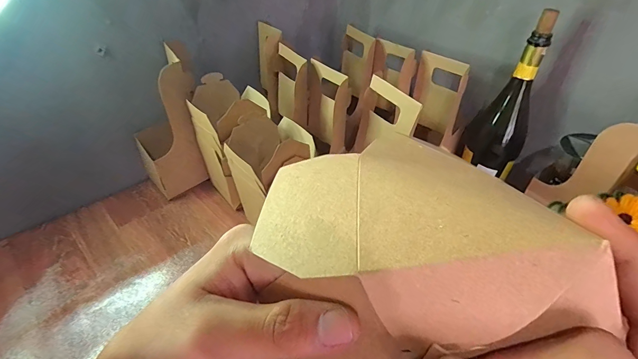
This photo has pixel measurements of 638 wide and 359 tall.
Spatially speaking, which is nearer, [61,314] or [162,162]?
[61,314]

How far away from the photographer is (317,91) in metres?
0.542

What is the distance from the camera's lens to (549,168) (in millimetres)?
547

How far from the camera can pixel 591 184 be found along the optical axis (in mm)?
457

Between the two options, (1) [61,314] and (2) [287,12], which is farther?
(2) [287,12]

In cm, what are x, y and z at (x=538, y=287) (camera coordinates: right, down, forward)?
(7.0, 3.4, 10.5)

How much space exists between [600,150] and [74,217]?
0.791 meters

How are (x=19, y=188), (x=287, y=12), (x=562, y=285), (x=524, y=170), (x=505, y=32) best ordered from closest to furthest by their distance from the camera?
(x=562, y=285)
(x=19, y=188)
(x=505, y=32)
(x=524, y=170)
(x=287, y=12)

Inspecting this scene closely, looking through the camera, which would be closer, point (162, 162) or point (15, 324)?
point (15, 324)

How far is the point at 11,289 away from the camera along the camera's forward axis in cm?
43.9

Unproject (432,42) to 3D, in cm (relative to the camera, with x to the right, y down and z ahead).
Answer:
(22.7, -27.5, 66.5)

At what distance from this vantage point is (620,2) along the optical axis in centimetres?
46.0

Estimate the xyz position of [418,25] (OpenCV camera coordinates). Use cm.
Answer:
(20.3, -31.3, 67.3)

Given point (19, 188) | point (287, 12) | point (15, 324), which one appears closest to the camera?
point (15, 324)

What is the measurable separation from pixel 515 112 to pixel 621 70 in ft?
0.468

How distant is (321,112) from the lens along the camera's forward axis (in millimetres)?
559

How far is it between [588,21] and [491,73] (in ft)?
0.496

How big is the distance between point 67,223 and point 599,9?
0.872 metres

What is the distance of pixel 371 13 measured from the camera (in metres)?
0.749

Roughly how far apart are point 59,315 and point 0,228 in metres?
0.204

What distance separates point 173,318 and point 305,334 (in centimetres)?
5.4

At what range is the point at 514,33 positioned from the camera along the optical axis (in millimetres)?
569

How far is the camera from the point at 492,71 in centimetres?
61.1
